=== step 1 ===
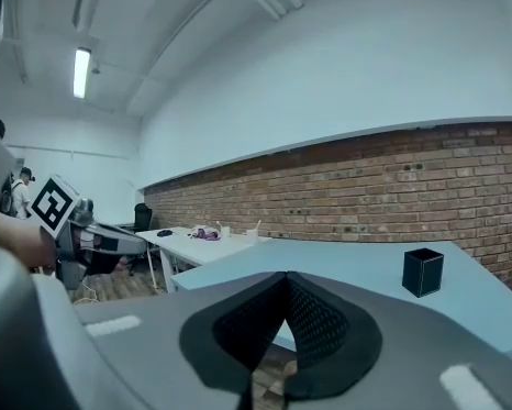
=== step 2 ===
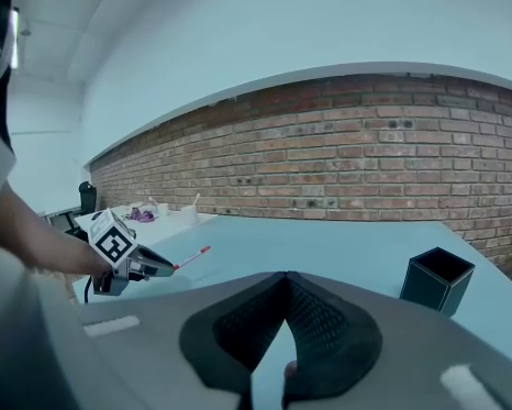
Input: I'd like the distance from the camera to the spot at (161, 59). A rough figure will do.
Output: 0.86 m.
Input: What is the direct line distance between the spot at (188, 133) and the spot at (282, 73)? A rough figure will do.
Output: 0.73 m.
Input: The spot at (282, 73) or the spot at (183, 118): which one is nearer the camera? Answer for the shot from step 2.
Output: The spot at (282, 73).
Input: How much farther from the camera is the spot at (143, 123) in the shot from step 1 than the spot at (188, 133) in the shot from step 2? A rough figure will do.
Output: 2.20 m.
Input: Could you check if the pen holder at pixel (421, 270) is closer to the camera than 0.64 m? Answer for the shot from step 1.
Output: Yes.
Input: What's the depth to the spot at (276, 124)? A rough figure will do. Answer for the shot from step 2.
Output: 0.74 m.
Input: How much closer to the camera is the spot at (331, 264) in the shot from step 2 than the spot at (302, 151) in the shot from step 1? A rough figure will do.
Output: 0.67 m.
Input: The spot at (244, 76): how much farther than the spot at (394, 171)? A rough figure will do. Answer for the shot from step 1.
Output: 0.51 m.
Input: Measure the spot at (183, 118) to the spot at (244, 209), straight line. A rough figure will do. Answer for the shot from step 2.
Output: 0.74 m.
